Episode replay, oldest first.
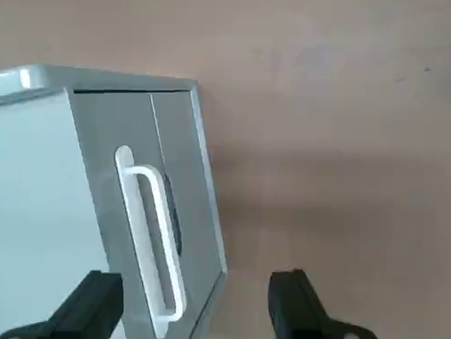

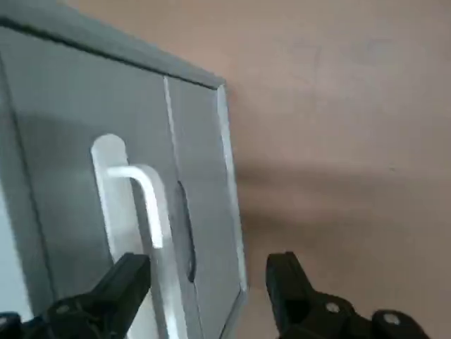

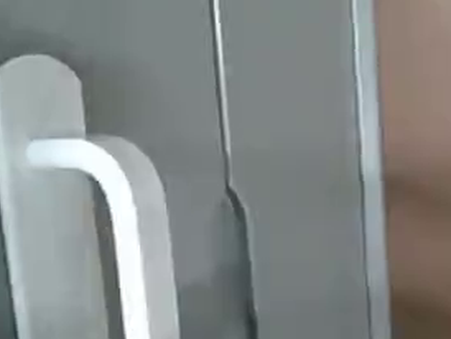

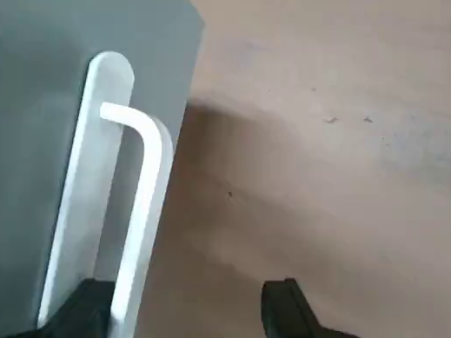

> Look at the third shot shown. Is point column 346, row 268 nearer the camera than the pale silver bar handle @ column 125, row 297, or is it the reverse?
the pale silver bar handle @ column 125, row 297
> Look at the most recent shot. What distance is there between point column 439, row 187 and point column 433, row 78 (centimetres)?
10.4 cm
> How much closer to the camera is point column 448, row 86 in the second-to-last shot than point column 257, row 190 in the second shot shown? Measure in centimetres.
6.4 cm
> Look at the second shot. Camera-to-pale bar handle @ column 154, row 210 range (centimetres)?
17.0 cm
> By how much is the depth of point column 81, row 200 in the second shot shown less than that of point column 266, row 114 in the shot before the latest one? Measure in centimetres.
11.9 cm
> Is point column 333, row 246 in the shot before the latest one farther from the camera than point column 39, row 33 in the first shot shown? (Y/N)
N
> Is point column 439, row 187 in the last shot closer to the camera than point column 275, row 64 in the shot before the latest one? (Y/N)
N
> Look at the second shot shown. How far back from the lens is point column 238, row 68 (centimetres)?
39.7 cm
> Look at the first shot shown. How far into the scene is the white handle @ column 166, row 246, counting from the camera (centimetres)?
34.0 cm
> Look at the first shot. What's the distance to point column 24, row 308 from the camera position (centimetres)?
31.7 cm
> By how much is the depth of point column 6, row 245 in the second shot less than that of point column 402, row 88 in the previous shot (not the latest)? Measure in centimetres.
25.5 cm
